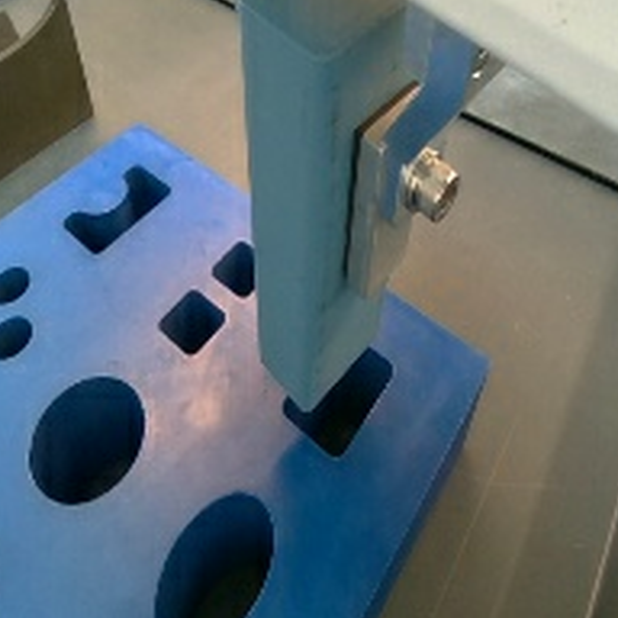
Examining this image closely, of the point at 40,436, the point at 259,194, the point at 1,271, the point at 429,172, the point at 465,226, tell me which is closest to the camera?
the point at 429,172

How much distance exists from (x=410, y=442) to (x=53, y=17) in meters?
0.332

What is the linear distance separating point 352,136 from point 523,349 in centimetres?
20.7

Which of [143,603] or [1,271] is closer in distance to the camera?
[143,603]

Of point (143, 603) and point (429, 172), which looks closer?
point (429, 172)

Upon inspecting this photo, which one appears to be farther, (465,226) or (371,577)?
(465,226)

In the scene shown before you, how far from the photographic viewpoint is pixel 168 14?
0.499m

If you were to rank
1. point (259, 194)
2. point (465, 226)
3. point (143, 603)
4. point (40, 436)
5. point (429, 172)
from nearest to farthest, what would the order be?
1. point (429, 172)
2. point (259, 194)
3. point (143, 603)
4. point (40, 436)
5. point (465, 226)

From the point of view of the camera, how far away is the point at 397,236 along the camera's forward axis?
0.455 feet

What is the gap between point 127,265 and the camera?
0.240 m

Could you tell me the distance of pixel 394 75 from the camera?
113 millimetres

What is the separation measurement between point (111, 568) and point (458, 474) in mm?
157

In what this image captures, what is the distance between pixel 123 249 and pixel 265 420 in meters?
0.104

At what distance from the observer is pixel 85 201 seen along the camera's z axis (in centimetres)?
26.5

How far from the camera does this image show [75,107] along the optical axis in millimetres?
389

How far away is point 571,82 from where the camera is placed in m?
0.061

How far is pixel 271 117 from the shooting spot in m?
0.114

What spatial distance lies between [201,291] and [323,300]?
102mm

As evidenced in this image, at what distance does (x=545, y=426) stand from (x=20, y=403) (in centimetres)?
24.3

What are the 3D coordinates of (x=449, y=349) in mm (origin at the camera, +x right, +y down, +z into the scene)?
(60, 13, 216)

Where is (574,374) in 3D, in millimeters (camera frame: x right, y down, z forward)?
(143, 27, 273)

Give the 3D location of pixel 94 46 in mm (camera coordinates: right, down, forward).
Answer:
(-199, -183, 465)

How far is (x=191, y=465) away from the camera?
0.185 m
